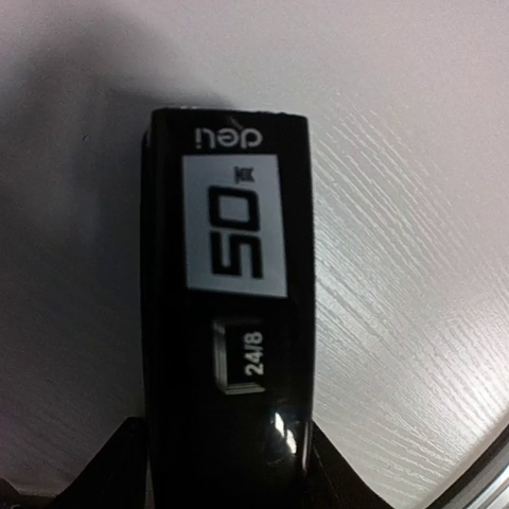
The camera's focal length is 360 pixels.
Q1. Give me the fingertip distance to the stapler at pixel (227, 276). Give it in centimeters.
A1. That's about 5.6 cm.

